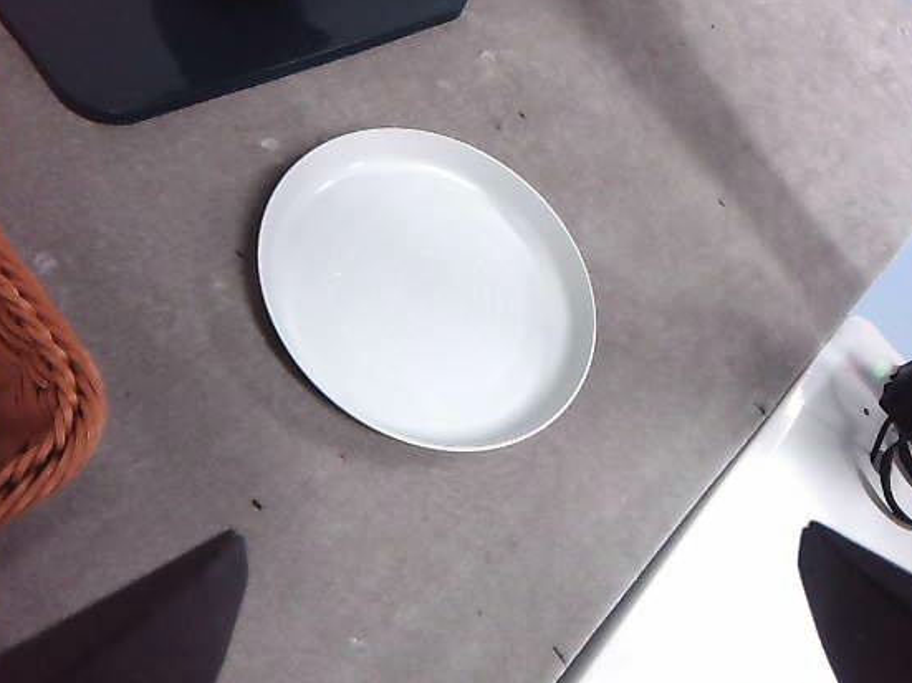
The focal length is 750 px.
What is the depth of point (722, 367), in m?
0.49
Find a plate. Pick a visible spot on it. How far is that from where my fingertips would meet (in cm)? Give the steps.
Where the fingertips would meet: at (531, 546), depth ≈ 12.3 cm
Plate: at (426, 283), depth ≈ 40.5 cm
Forward = object depth - fingertip depth = 40.5 - 12.3 = 28.2 cm
Right of the fingertips ≈ -5.5 cm
Down from the fingertips ≈ -7.4 cm
Straight-line distance = sqrt(forward^2 + right^2 + down^2) = sqrt(28.2^2 + (-5.5)^2 + (-7.4)^2) = 29.7 cm
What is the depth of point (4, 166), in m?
0.33
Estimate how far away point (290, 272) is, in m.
0.36
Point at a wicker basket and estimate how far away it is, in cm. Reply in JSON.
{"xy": [43, 397], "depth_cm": 25.5}
